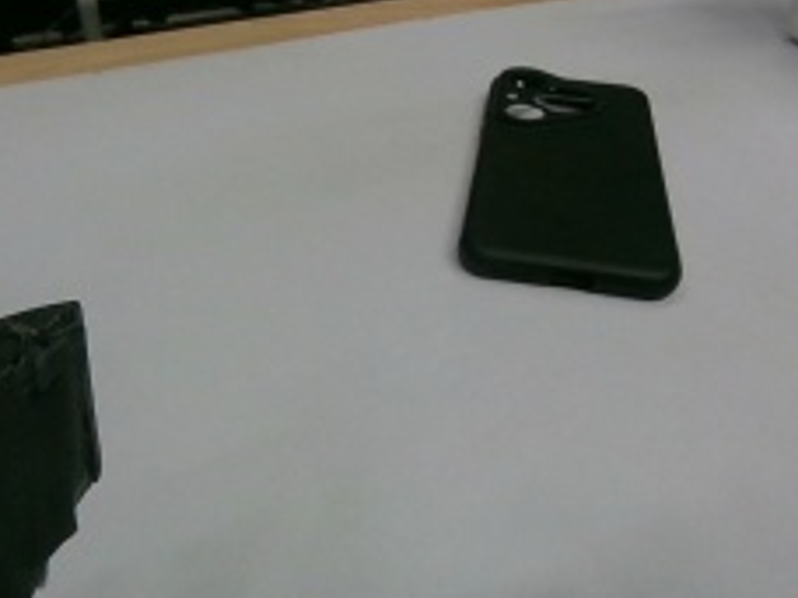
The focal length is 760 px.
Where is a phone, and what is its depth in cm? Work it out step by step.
Position in the image: (568, 222)
Edge pixels: (476, 168), (667, 194)
Apparent span = sqrt((667 - 476)^2 + (194 - 168)^2) = 193 px
Physical span ≈ 7.5 cm
Depth = focal length * physical span / apparent span = 760 * 7.5 / 193 = 29.5 cm
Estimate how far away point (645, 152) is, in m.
0.32
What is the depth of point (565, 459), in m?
0.21
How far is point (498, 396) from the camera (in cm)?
22.3
